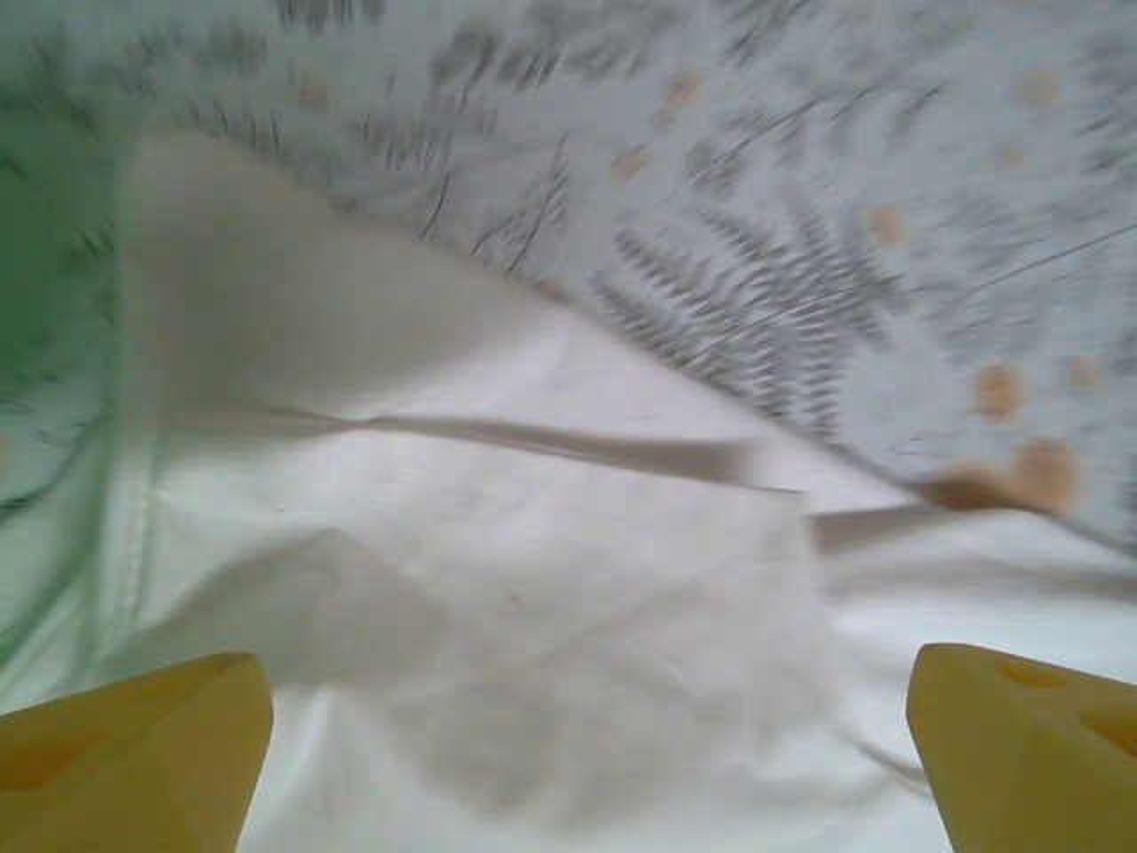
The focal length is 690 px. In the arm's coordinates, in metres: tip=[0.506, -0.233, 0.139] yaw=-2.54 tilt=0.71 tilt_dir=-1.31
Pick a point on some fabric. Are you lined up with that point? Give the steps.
Fabric: at (855, 212)
Spot straight below the gripper: (480, 626)
Offset right in the image ≈ 0.147 m
Offset up in the image ≈ 0.152 m
Image right, in the arm's axes = (cos(yaw), sin(yaw)) = (cos(-2.54), sin(-2.54)) = (-0.824, -0.566)
Image up, in the arm's axes = (-sin(yaw), cos(yaw)) = (0.566, -0.824)
Move = offset right × image right + offset up × image up = 0.147 × (-0.824, -0.566) + 0.152 × (0.566, -0.824) = (-0.035, -0.208) m
Target = tip + move = (0.506, -0.233) + (-0.035, -0.208) = (0.471, -0.441) m
Distance to move = √((-0.035)² + (-0.208)²) = 0.211 m
Lined up (within 0.02 m)? 0.211 ≥ 0.02, so no
